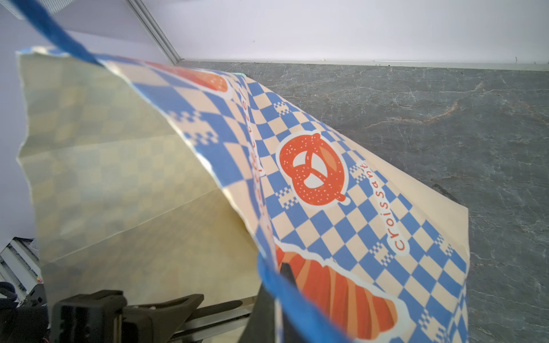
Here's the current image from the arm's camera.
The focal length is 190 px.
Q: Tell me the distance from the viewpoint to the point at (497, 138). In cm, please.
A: The point at (497, 138) sits about 33.1 centimetres away.
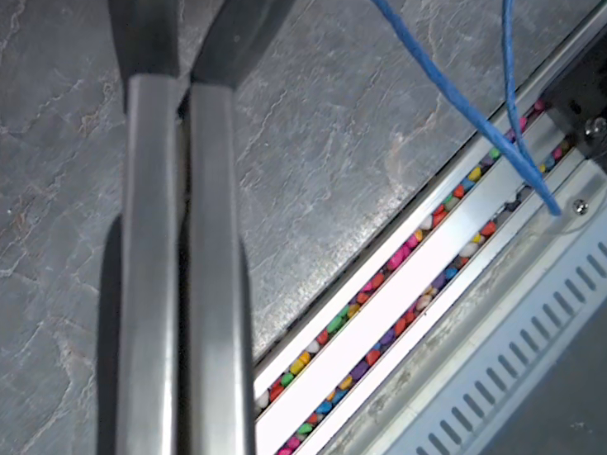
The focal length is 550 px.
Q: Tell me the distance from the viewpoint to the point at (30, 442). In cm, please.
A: The point at (30, 442) sits about 30.7 centimetres away.
